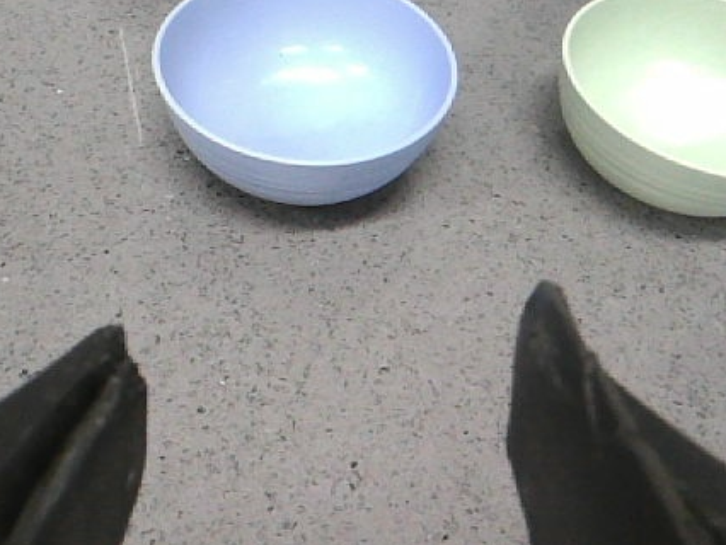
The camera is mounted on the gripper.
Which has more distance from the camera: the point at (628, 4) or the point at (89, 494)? It's the point at (628, 4).
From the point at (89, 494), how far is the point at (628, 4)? The distance is about 39 cm.
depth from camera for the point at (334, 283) Approximately 36 cm.
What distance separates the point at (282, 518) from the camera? 30 cm.
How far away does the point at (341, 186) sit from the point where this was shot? Roughly 34 cm.
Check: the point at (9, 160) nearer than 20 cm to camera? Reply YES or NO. NO
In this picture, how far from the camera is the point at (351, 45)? 41 cm, roughly.
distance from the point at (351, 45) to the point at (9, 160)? About 17 cm, straight-line.
